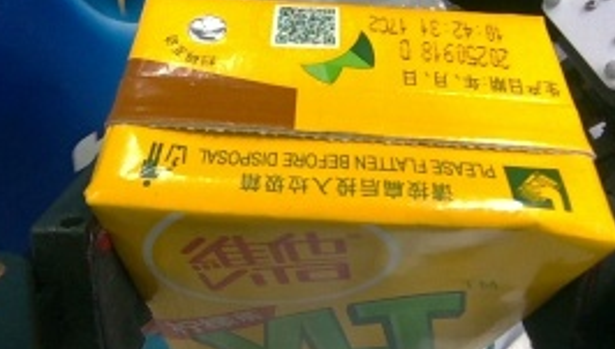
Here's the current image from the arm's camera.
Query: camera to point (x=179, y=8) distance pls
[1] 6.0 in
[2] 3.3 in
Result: 2
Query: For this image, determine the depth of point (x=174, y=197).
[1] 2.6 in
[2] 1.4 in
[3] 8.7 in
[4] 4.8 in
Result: 1
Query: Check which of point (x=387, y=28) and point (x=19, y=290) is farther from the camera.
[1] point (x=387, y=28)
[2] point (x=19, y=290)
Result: 1
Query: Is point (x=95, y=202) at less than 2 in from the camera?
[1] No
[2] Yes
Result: 1
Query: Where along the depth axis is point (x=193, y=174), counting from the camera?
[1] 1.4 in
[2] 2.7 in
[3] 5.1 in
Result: 2
